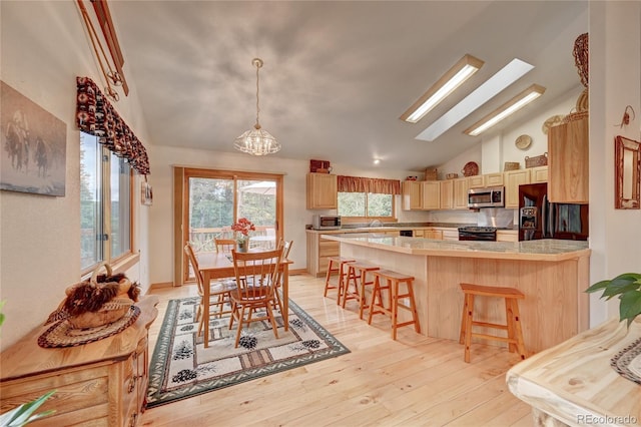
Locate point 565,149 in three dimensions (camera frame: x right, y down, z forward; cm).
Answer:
(237, -62, 251)

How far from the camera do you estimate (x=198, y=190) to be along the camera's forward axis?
15.0 ft

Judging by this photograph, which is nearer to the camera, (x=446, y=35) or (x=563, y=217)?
(x=446, y=35)

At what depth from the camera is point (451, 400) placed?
1683 millimetres

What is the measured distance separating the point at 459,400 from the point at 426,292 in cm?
100

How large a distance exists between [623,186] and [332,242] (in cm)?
380

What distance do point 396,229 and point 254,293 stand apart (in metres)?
4.02

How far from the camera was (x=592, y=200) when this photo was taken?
87.7 inches

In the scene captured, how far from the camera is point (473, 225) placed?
563 cm

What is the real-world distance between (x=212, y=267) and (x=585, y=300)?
10.8 feet

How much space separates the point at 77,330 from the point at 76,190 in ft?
3.07

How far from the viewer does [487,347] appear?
7.71 feet

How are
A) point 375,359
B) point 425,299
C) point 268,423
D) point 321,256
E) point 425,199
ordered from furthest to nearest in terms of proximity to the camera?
point 425,199 → point 321,256 → point 425,299 → point 375,359 → point 268,423

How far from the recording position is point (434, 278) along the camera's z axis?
8.36 feet

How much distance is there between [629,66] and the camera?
91.1 inches

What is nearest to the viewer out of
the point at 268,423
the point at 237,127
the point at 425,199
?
the point at 268,423

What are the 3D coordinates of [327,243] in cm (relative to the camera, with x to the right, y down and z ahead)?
(13, 57, 502)

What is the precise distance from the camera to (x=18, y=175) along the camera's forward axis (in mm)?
1093

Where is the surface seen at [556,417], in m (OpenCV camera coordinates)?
(0.55, 0.48, 0.60)

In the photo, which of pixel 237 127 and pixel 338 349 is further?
pixel 237 127

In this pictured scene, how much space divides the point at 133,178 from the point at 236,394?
2842mm

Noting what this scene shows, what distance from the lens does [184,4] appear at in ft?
7.06
